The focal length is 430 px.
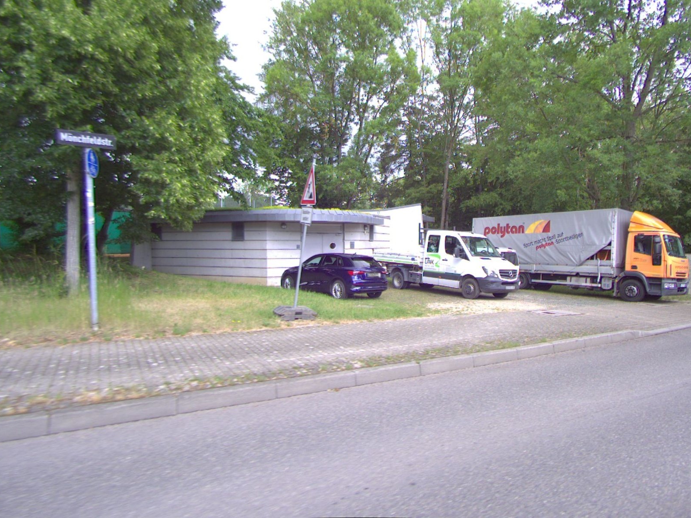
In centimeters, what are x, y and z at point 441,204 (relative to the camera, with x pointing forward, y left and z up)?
(3693, -842, 459)

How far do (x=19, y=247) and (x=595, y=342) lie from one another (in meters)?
17.3

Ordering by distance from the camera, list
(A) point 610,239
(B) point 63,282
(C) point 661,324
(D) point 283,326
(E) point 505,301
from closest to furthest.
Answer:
(D) point 283,326
(B) point 63,282
(C) point 661,324
(E) point 505,301
(A) point 610,239

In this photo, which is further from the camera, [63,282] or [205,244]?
[205,244]

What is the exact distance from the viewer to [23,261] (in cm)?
1220

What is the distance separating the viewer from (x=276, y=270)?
18.0 m

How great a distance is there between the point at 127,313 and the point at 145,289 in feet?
11.1

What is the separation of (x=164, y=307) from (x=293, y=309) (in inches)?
94.5

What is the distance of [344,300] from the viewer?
37.2ft

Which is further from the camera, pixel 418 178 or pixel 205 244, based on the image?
pixel 418 178

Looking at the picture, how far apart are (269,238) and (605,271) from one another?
13695 mm

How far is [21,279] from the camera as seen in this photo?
34.7ft

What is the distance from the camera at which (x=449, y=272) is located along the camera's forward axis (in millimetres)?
15142

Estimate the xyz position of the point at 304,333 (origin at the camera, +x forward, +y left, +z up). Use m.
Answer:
(7.01, 0.66, -1.17)

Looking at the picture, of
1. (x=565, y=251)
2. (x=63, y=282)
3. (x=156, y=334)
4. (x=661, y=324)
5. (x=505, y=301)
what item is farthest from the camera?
(x=565, y=251)

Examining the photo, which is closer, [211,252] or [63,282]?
[63,282]

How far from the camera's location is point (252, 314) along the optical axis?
26.4 ft

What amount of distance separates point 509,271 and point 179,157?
1098cm

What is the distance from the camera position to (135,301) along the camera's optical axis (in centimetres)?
846

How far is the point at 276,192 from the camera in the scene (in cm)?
3874

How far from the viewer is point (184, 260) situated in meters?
19.4

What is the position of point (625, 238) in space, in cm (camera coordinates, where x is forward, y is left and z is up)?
(1626, -1100, 78)

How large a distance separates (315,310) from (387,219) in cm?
1558
